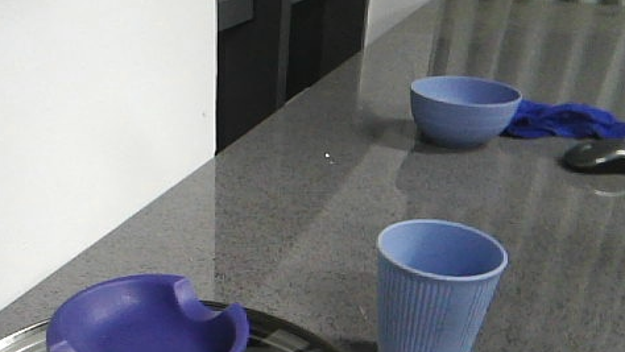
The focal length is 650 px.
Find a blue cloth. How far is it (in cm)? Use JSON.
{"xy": [534, 120], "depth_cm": 95.0}
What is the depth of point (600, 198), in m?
0.756
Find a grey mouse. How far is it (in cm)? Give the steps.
Position in the image: (599, 156)
Edges: (605, 140), (605, 173)
Apparent span = 173 - 140 = 33 px
True span: about 4.3 cm
Distance from the camera = focal length * true span / apparent span = 650 * 4.3 / 33 = 84.7 cm
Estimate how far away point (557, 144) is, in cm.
91.3
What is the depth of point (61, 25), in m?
0.523
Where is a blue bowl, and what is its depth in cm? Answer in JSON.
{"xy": [460, 111], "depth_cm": 83.8}
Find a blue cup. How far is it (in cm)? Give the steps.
Position in the image: (443, 314)
Edges: (379, 307), (488, 307)
Apparent span = 488 - 379 = 109 px
True span: about 6.8 cm
Distance from the camera = focal length * true span / apparent span = 650 * 6.8 / 109 = 40.6 cm
